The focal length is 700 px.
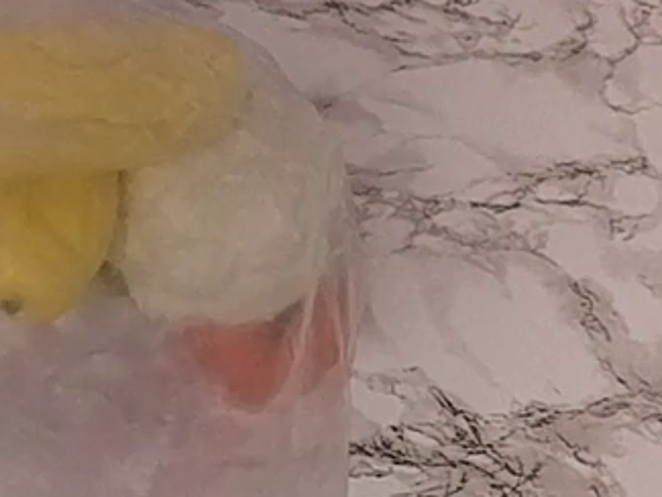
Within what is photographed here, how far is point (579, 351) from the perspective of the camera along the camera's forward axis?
38.8 centimetres

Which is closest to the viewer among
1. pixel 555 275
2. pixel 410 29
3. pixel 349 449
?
pixel 349 449

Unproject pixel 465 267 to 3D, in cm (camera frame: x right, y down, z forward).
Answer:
(7.6, 1.1, 39.5)

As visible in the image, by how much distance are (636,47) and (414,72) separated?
0.529 ft

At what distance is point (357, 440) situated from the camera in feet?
1.21

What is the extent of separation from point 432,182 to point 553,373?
0.425 ft

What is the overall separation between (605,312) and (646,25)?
0.673ft

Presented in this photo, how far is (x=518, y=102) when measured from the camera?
0.42m

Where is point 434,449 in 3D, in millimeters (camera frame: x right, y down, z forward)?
(58, 108, 371)

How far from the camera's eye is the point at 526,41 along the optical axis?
16.99 inches

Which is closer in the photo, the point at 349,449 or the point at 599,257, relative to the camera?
the point at 349,449

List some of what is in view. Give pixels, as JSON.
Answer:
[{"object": "food", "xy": [66, 102]}]

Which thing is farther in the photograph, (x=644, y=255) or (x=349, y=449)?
(x=644, y=255)

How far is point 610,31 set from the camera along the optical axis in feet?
1.44

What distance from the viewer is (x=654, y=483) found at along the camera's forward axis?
37.3cm

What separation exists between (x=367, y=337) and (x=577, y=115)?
0.19 meters

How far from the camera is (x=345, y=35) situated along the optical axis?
0.42m

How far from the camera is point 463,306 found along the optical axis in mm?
390
